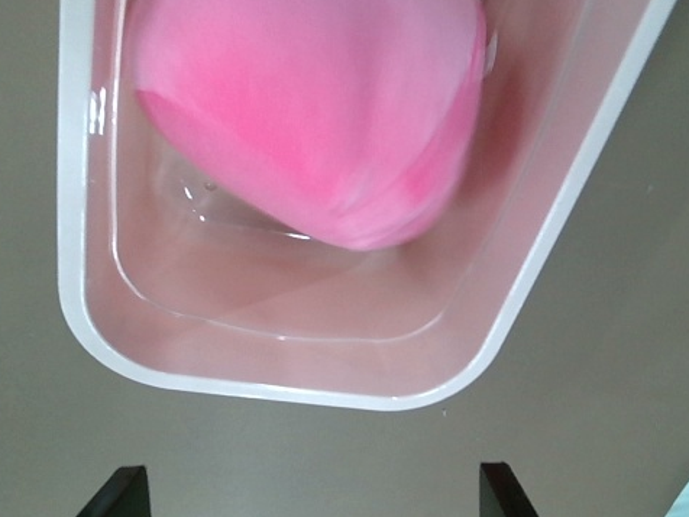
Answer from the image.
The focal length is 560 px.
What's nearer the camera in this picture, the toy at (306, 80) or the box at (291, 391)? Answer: Should be the toy.
